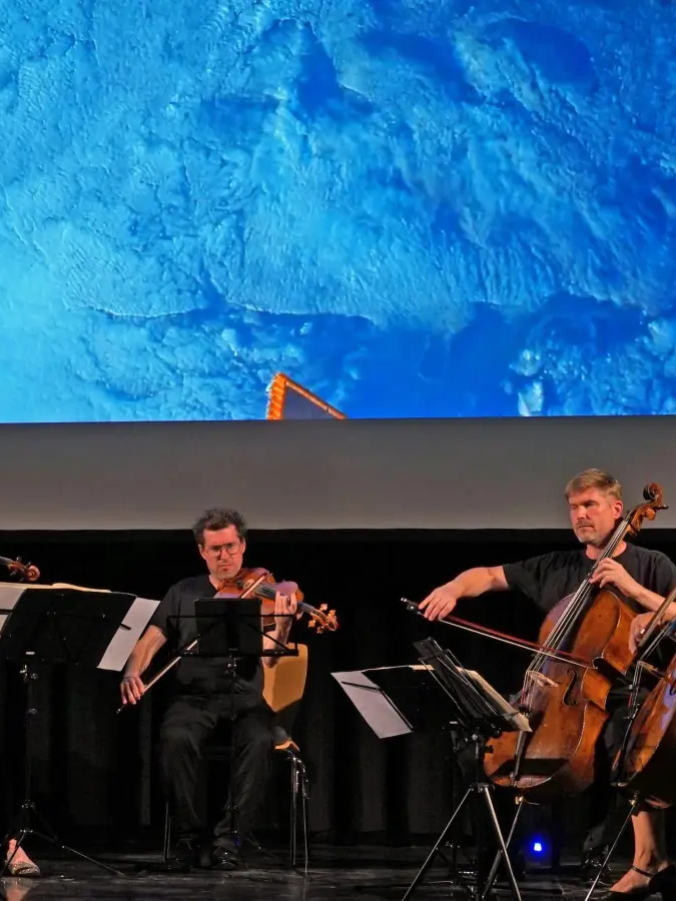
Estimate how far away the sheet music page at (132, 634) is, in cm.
458.6
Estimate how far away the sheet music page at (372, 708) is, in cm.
398.2
